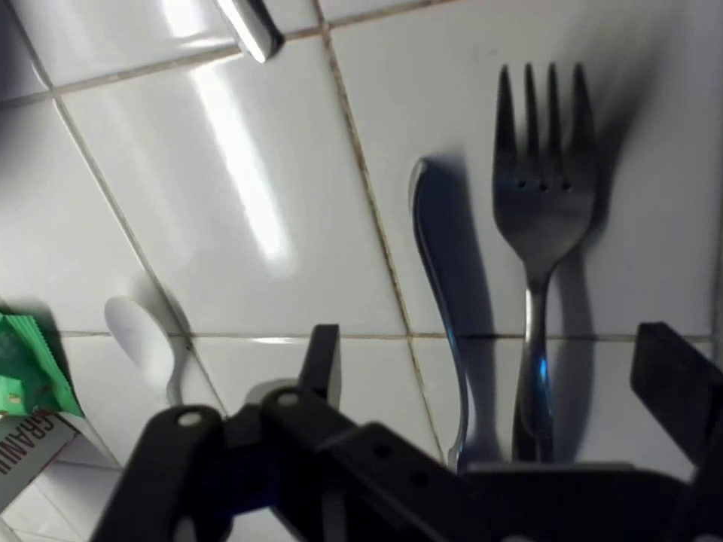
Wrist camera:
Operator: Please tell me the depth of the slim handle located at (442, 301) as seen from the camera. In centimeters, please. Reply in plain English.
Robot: The photo places the slim handle located at (442, 301) at a depth of 19.1 cm.
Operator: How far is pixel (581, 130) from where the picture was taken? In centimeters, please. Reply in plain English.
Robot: Pixel (581, 130) sits 13.9 cm from the camera.
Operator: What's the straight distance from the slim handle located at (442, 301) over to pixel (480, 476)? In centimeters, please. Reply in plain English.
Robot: The estimated distance from pixel (480, 476) to the slim handle located at (442, 301) is 10.1 cm.
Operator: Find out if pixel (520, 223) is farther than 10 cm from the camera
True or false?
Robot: True.
